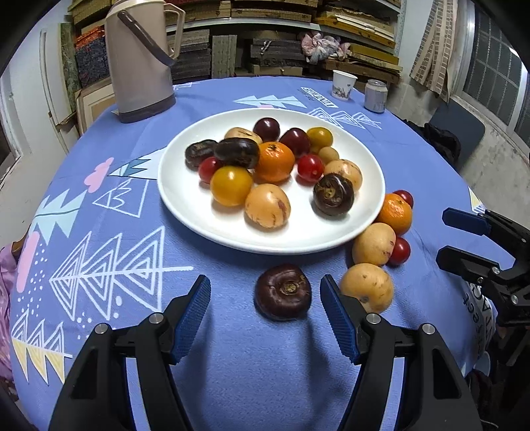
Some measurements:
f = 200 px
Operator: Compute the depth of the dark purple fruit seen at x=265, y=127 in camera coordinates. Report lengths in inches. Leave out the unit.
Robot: 9.5
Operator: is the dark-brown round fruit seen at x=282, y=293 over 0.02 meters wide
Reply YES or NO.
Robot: YES
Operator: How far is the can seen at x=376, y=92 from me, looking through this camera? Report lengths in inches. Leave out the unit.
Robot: 15.8
